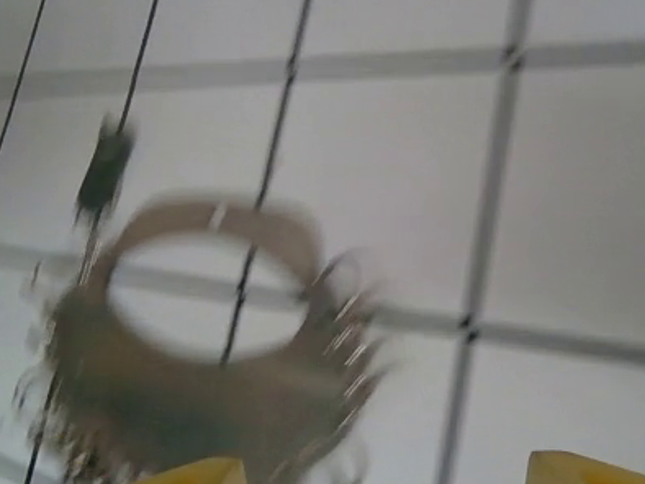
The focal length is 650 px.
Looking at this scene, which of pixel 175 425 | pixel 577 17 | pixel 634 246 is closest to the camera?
pixel 634 246

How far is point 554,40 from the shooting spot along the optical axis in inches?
8.80

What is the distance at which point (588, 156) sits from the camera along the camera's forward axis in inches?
8.17

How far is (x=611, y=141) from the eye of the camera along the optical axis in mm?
205

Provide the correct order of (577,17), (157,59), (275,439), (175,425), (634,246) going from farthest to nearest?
(157,59), (175,425), (275,439), (577,17), (634,246)

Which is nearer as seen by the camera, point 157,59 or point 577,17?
point 577,17

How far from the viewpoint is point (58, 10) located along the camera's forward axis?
0.392 m

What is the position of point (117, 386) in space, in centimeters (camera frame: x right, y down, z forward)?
(-9.1, 6.4, 29.3)

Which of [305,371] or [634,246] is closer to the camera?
[634,246]

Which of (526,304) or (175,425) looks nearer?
(526,304)

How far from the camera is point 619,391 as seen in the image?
18.6 cm

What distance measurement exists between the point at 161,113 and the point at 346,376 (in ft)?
0.545

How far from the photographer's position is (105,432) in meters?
0.290

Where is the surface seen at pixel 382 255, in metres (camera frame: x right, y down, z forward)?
(0.022, 0.005, 0.239)

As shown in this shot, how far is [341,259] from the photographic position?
9.76 inches

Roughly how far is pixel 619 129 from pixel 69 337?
0.258 metres

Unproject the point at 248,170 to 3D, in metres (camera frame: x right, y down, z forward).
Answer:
(-0.032, -0.031, 0.284)

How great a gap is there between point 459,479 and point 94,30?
12.01 inches

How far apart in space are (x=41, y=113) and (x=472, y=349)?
0.284 meters

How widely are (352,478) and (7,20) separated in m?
0.360

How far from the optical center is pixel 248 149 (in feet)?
0.940

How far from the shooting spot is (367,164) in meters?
0.252

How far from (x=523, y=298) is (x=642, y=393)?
0.046 meters
